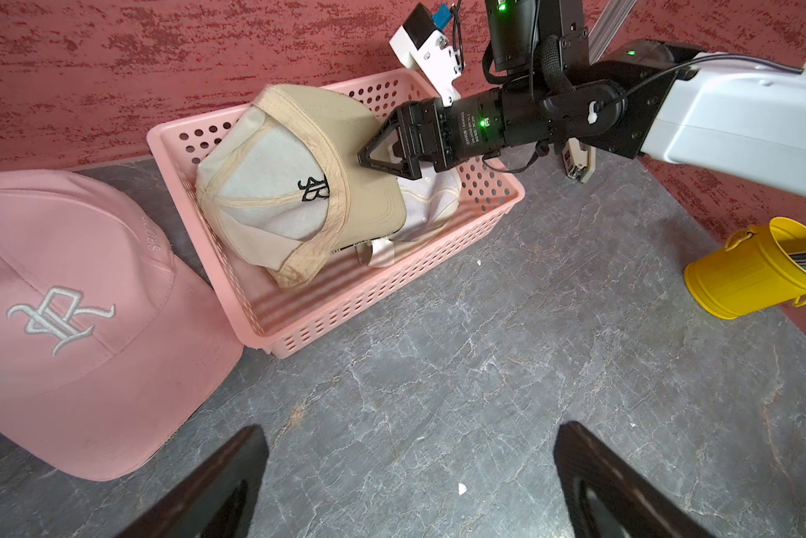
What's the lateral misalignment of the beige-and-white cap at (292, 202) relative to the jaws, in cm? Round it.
Just about 14 cm to the left.
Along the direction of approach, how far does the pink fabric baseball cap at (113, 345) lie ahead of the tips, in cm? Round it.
About 13 cm along the axis.
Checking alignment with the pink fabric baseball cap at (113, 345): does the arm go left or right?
Easy: left.
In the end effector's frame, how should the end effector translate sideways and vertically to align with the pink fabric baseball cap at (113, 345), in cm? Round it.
You'd move 24 cm to the left and 7 cm down.
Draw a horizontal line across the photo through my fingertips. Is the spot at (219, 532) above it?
No.
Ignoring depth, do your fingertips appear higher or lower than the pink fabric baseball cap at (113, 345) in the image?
The fingertips are lower in the image.
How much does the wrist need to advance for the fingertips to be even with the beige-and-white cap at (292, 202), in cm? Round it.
That'd be 28 cm.
